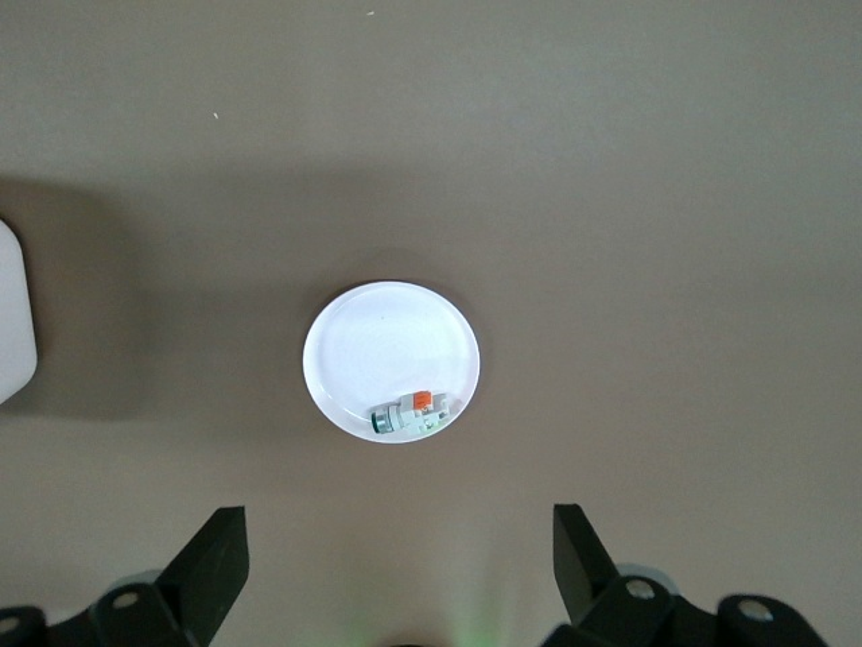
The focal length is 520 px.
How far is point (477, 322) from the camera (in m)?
0.553
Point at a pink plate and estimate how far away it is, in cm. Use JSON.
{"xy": [391, 351], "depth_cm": 55.6}
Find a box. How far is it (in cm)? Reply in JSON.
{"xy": [15, 310], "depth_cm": 49.6}
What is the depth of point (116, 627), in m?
0.096
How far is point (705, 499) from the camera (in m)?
0.635
